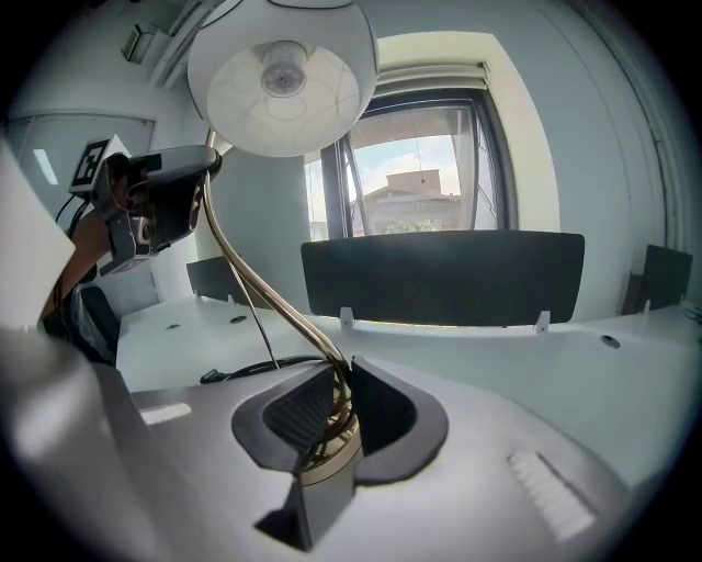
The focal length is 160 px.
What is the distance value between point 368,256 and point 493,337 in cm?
37.5

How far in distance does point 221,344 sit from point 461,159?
1.253 metres

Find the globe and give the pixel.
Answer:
(284,71)

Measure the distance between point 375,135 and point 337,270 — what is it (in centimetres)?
73.2

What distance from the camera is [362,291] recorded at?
43.5 centimetres

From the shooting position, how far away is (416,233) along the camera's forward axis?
1.131ft

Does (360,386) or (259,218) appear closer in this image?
(360,386)

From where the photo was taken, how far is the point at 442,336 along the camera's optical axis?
367 mm

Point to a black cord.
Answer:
(237,369)

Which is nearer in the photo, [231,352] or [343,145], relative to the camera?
[231,352]

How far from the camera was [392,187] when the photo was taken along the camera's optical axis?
0.713 metres

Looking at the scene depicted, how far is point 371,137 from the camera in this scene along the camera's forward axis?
0.676 m

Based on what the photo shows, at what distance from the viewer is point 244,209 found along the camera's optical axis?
77.9cm

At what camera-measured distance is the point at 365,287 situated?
1.403 feet

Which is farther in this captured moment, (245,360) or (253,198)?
(253,198)

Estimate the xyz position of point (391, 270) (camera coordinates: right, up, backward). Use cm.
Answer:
(9.6, 1.6, -39.0)

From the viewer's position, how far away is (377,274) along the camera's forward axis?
0.406 m

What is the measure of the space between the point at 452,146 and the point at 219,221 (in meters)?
1.377

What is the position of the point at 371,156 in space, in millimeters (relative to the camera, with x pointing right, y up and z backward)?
(99, 591, -703)
